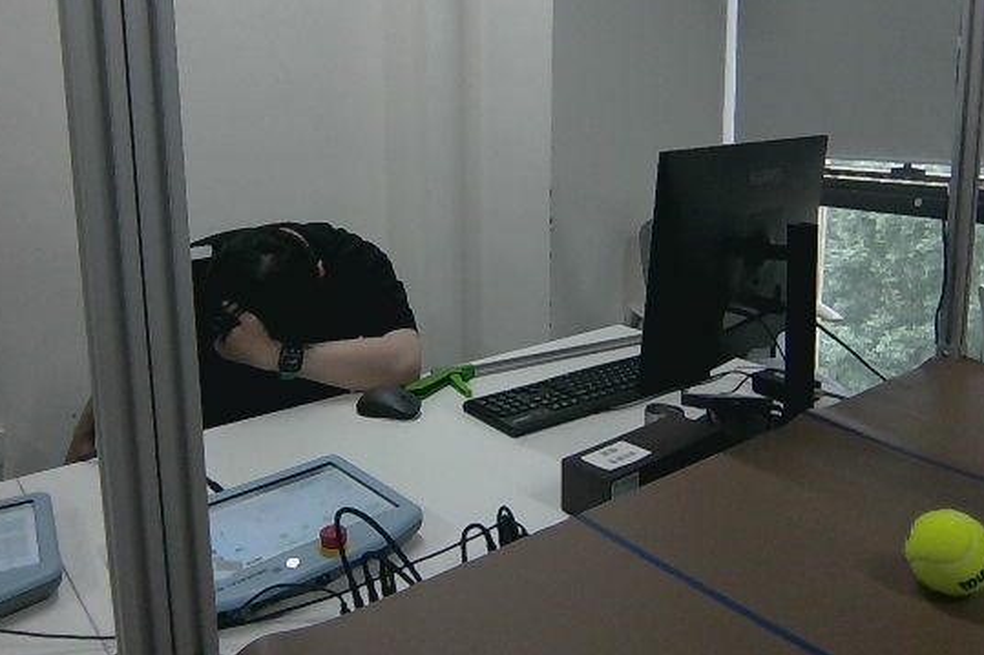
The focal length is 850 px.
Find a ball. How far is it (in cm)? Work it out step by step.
Position in the image: (952, 557)
Edge pixels: (950, 509), (950, 595)
Size in pixels = 595 - 509 = 86 px
Real size ~ 6.7 cm
Distance from the camera = focal length * real size / size in pixels = 850 * 6.7 / 86 = 66.2 cm
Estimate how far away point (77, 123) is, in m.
0.52
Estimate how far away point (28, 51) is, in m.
2.16
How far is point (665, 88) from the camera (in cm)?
267.7
